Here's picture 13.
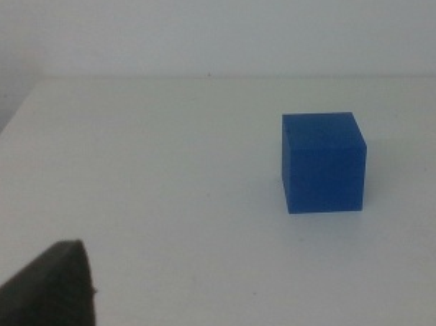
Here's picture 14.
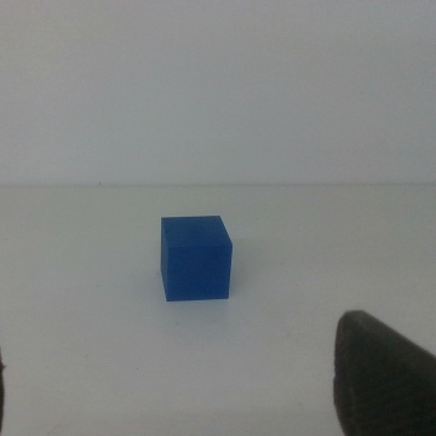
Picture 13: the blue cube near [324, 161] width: 54 mm
